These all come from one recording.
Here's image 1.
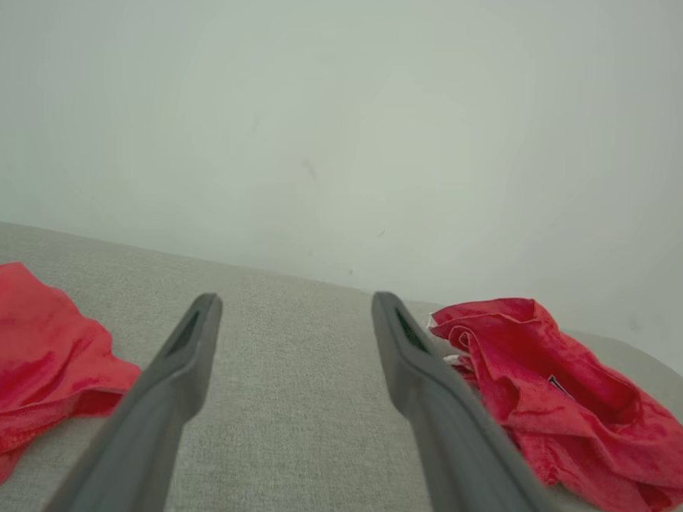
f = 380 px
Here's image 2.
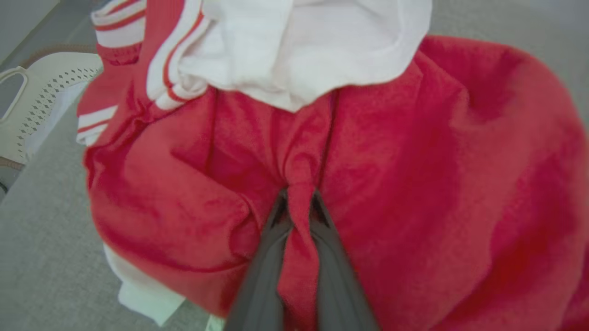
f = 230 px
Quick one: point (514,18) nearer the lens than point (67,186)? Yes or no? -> no
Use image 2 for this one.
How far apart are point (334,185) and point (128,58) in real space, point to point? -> 12.2 centimetres
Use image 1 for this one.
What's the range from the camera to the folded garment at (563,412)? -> 23.7 centimetres
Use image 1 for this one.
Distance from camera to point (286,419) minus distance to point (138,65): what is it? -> -28.3 centimetres
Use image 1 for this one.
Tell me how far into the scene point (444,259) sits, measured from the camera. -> 77.0 centimetres
